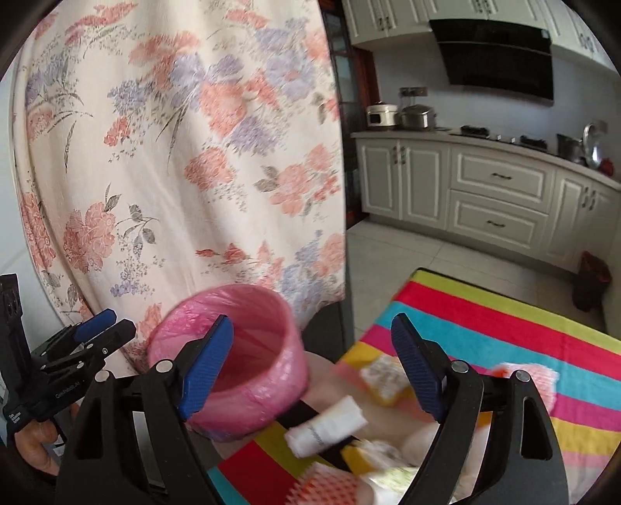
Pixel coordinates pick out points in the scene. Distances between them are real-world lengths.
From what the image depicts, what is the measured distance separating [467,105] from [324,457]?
2.203 m

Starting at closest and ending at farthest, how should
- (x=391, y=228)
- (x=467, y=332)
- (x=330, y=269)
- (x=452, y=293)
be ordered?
1. (x=467, y=332)
2. (x=452, y=293)
3. (x=330, y=269)
4. (x=391, y=228)

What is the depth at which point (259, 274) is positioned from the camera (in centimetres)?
45.0

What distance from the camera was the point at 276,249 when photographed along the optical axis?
0.514m

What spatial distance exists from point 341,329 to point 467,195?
1230 millimetres

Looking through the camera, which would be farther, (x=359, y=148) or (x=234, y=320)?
(x=359, y=148)

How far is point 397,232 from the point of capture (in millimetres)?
1872

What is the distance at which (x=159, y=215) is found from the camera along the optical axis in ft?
1.083

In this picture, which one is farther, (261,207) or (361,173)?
(361,173)

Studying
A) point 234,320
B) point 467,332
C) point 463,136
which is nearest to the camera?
point 467,332

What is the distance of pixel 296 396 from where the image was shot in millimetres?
285

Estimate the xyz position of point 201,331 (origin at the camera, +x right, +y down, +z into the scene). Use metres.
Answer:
(-0.210, 0.143, 0.408)

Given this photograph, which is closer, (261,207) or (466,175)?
(261,207)

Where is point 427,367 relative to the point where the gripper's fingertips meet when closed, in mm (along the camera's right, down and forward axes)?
(43, 5, -53)

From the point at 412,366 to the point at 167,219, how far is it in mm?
392

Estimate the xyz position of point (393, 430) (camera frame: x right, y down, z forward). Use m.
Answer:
(0.100, 0.211, 0.222)

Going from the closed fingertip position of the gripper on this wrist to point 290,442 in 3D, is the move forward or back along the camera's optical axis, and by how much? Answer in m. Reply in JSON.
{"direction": "forward", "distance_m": 0.080}

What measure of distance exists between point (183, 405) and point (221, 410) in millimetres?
208

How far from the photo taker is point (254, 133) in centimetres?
39.4

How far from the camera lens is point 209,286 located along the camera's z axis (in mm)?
426

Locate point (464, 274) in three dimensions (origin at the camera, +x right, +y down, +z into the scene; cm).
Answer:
(96.5, 11.3, 129.4)

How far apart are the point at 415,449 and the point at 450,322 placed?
0.231 metres

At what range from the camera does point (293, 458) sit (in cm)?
21.2

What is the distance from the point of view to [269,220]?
48.3 centimetres

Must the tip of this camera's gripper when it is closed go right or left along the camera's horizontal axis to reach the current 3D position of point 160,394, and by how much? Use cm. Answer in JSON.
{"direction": "left", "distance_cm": 5.2}

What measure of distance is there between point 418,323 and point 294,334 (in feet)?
0.686

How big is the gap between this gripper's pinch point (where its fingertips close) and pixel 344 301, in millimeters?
693
